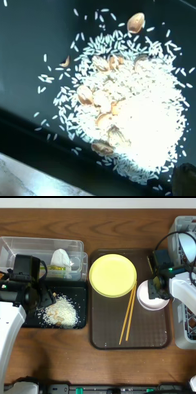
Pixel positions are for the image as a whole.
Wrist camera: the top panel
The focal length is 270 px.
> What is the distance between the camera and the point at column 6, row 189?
About 26.0 centimeters.
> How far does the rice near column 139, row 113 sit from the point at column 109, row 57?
About 5.9 centimeters.
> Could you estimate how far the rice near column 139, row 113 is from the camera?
About 25.0 centimeters.
